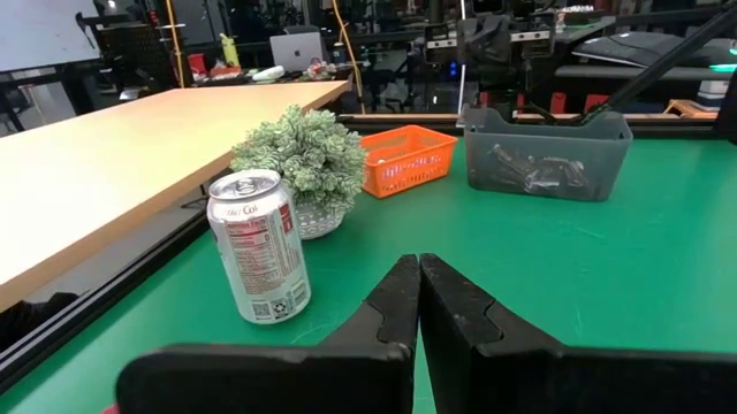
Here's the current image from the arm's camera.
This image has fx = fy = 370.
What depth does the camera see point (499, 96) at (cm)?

68.7 centimetres

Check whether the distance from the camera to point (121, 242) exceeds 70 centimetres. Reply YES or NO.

NO

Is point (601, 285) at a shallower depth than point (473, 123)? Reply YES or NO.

YES

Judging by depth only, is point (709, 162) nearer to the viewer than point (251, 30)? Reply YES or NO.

YES

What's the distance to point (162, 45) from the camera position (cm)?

206.6 centimetres

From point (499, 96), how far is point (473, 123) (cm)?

16.4 centimetres

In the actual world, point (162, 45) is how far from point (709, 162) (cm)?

241.5 centimetres

